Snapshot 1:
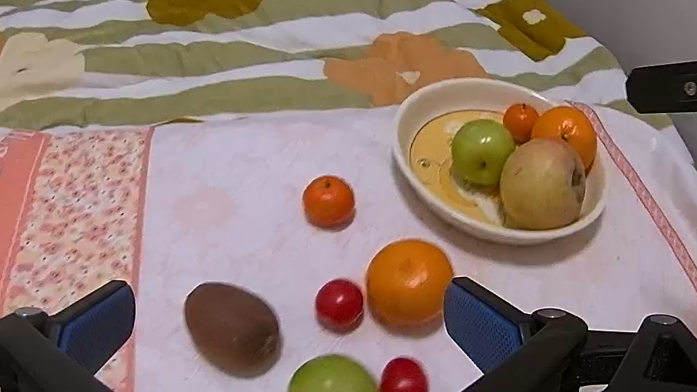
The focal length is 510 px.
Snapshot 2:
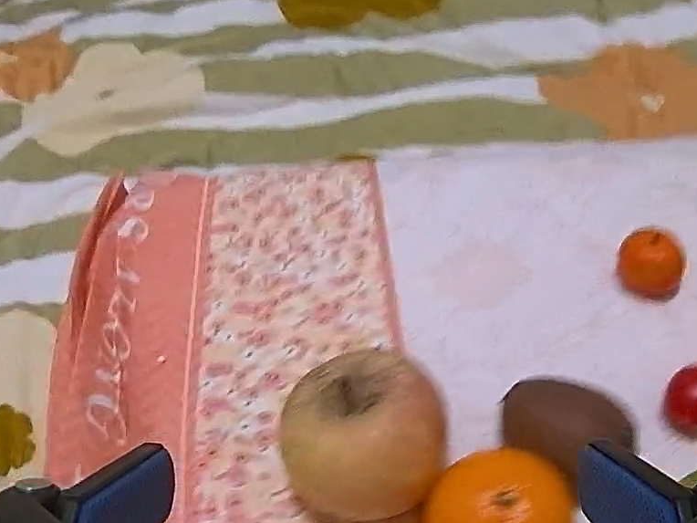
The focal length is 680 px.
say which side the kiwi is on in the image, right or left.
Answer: right
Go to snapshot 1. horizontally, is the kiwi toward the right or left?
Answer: left
